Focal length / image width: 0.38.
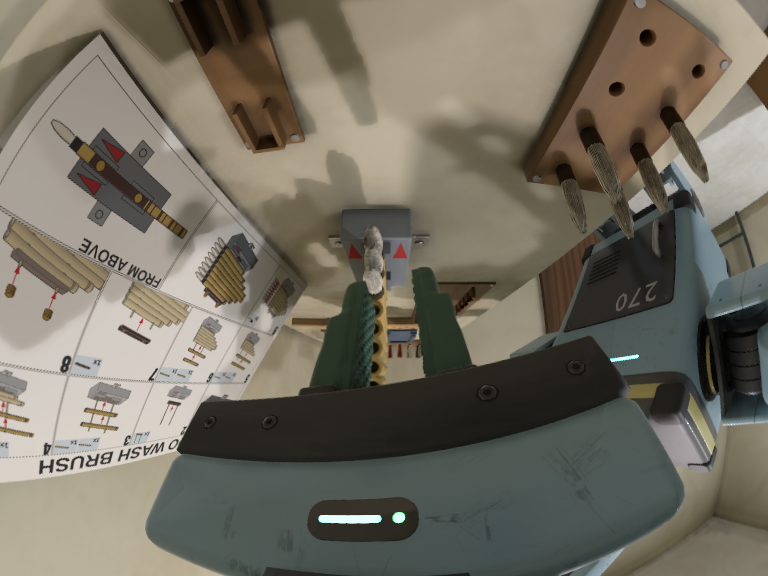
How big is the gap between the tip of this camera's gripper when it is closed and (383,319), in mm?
89

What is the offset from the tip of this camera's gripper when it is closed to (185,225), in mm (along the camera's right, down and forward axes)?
(-155, -49, 32)

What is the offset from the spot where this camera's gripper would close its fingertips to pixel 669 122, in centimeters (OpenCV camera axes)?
(15.0, -9.1, -6.6)

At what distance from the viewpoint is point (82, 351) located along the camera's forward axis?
4.97 inches

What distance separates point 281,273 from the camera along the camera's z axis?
0.361 meters

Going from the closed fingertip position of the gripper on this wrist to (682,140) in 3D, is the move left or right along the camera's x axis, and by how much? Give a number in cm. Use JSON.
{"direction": "right", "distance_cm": 15.1}

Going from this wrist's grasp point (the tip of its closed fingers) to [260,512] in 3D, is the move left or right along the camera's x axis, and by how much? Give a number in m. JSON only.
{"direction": "left", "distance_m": 0.028}

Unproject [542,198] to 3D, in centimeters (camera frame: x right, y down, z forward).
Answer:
(13.6, -7.7, 22.0)

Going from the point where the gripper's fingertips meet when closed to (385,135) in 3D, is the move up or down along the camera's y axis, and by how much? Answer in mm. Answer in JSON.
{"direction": "up", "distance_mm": 95}

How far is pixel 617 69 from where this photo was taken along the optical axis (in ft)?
0.263

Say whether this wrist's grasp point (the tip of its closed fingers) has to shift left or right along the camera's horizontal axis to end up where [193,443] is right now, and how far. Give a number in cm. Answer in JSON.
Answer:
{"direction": "left", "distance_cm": 5.5}

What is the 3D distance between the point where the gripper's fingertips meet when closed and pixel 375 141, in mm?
96

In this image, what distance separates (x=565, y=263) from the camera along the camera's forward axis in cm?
149.4

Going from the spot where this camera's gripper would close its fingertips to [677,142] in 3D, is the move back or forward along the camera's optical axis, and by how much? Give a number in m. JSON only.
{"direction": "back", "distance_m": 0.066}

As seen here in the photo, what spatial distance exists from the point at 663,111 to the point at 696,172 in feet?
0.133

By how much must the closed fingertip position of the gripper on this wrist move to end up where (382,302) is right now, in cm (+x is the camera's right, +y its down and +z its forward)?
(-0.6, 1.0, 8.0)

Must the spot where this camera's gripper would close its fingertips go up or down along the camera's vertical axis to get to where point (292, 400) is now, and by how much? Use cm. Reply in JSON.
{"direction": "down", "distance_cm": 2.6}

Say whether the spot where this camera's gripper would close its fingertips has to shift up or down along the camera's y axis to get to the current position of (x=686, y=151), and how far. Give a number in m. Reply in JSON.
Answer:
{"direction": "up", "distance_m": 0.072}
